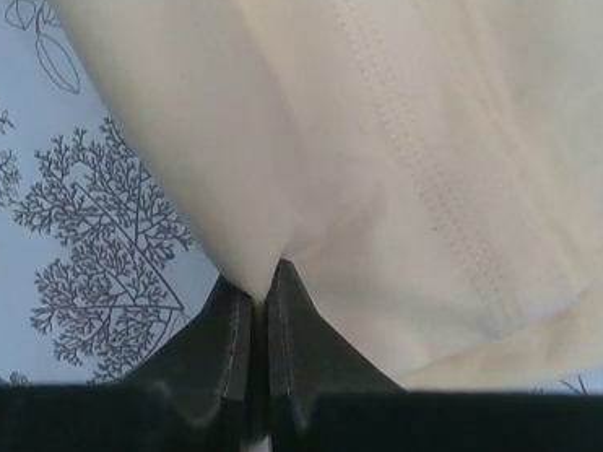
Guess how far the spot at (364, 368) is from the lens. around 88 millimeters
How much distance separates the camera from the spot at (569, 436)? around 33 millimeters
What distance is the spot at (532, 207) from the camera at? around 174 millimeters
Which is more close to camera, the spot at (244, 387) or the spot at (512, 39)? the spot at (244, 387)
